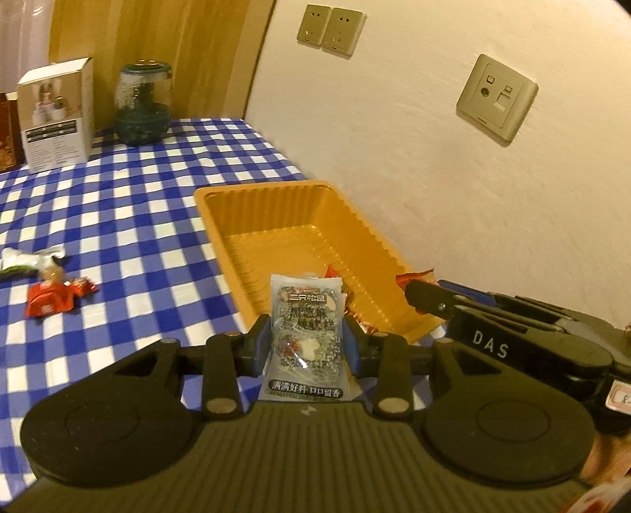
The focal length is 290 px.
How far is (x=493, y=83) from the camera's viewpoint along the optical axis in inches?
9.95

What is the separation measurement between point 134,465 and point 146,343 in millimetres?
252

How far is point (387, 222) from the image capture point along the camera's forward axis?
1.452 ft

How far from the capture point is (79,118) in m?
0.355

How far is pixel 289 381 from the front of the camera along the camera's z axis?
12.5 cm

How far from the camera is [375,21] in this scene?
35.5cm

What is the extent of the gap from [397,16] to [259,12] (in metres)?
0.377

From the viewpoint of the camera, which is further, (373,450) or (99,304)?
(99,304)

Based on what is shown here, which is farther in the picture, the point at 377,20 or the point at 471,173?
the point at 377,20

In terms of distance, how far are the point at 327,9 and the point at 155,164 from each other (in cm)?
43.0

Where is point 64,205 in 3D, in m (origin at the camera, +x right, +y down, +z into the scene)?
(-0.370, -0.068, 0.335)

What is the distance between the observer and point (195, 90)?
1.939ft

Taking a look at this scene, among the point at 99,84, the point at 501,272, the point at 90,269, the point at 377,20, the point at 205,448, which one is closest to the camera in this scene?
the point at 205,448

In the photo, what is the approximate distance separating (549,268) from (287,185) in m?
0.360

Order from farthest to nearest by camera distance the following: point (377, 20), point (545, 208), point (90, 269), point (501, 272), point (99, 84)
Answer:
point (99, 84)
point (377, 20)
point (501, 272)
point (90, 269)
point (545, 208)

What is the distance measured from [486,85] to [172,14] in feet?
1.953

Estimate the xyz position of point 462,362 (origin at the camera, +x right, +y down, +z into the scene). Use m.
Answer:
(0.050, 0.036, 0.079)

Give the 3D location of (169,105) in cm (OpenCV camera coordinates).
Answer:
(-27.2, -28.6, 49.0)

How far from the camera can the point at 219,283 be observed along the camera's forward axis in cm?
33.0

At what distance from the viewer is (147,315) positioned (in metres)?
0.270

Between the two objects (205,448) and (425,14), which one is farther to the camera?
(425,14)

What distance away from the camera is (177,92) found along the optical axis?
566 mm

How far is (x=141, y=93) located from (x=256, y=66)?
322 mm
